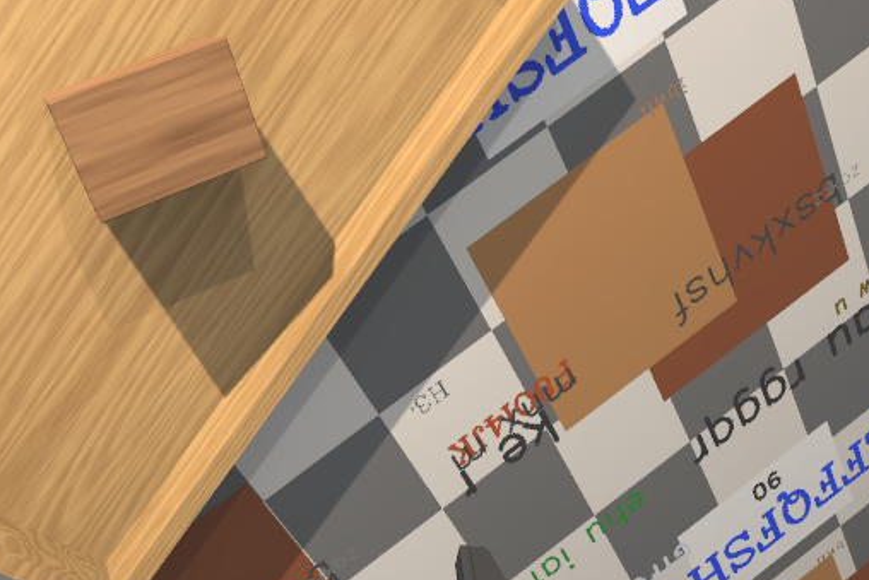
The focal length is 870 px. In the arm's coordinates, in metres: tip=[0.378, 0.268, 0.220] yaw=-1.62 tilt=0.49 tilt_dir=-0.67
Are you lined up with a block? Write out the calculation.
Block: at (158, 125)
Spot straight below the gripper: (84, 224)
Offset right in the picture ≈ 0.019 m
Offset up in the picture ≈ 0.035 m
Picture right, in the arm's axes = (cos(yaw), sin(yaw)) = (cos(-1.62), sin(-1.62)) = (-0.049, -0.999)
Picture up, in the arm's axes = (-sin(yaw), cos(yaw)) = (0.999, -0.049)
Move = offset right × picture right + offset up × picture up = 0.019 × (-0.049, -0.999) + 0.035 × (0.999, -0.049) = (0.034, -0.021) m
New position = tip + move = (0.378, 0.268) + (0.034, -0.021) = (0.412, 0.247) m
Length of the move = √(0.034² + (-0.021)²) = 0.040 m
Lined up (within 0.02 m)? 0.040 ≥ 0.02, so no
